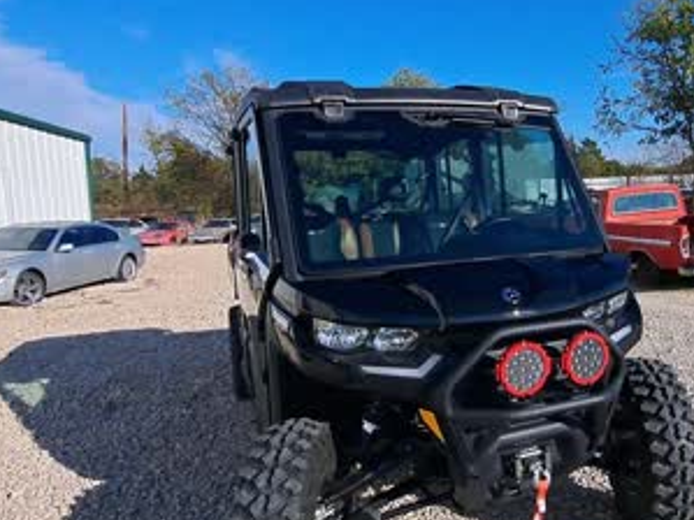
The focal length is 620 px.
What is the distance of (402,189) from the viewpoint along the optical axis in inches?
110

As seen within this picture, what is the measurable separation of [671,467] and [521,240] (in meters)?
1.16

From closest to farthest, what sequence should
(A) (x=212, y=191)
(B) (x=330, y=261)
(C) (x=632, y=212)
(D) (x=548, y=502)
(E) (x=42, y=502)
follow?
1. (B) (x=330, y=261)
2. (D) (x=548, y=502)
3. (E) (x=42, y=502)
4. (C) (x=632, y=212)
5. (A) (x=212, y=191)

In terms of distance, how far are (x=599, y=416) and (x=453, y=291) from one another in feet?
2.39

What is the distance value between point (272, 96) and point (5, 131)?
50.5 feet

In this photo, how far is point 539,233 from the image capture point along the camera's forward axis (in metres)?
2.75

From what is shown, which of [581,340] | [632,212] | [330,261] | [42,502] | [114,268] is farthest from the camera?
[114,268]

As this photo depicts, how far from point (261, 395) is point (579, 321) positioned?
1.72 meters

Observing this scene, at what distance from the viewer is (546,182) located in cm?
290

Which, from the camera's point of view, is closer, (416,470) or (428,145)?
(416,470)

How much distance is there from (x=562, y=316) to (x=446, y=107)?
1.17 m

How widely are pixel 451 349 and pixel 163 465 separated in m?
2.79

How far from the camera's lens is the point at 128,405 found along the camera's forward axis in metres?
5.57

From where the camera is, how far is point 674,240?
9.12 m

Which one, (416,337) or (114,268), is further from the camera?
(114,268)

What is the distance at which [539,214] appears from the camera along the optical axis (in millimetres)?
2816

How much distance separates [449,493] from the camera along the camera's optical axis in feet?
7.61

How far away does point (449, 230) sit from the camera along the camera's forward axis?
270 cm

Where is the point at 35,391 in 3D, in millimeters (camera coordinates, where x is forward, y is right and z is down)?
(6332, -2781, 1207)

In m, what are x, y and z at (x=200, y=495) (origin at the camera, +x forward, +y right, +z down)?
(3.76, -0.80, 1.34)

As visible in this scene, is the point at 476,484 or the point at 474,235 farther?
the point at 474,235

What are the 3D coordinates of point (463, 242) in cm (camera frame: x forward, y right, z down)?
(265, 51, -8)

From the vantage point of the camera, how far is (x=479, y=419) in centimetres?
207
